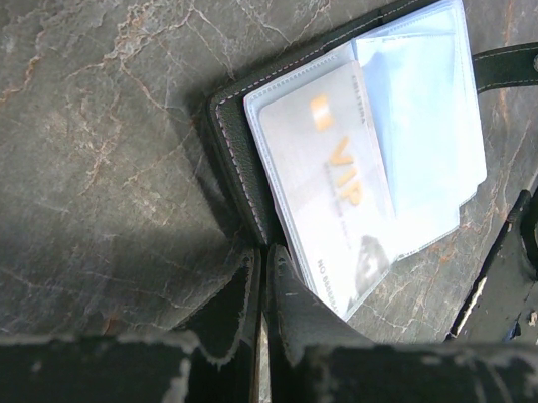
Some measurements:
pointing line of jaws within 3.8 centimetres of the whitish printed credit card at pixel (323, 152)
yes
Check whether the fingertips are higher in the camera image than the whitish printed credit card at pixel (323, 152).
No.
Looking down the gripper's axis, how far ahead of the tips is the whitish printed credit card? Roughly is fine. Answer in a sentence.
Counting only the direction the gripper points, the whitish printed credit card is ahead of the jaw tips by 3 centimetres.
